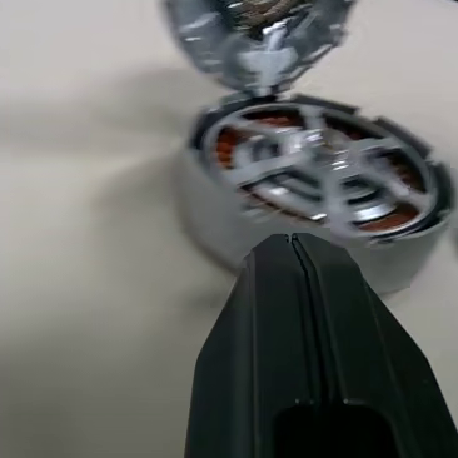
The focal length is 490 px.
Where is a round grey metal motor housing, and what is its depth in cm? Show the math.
Pixel: (298, 164)
Edges: (179, 167), (451, 213)
Size in pixels = √((451 − 179)² + (213 − 167)²) = 276 px
Real size ≈ 8.9 cm
Distance from the camera = focal length × real size ÷ size in pixels = 490 × 8.9 ÷ 276 = 15.8 cm
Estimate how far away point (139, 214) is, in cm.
16.2
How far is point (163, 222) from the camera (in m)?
0.162
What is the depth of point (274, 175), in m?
0.159
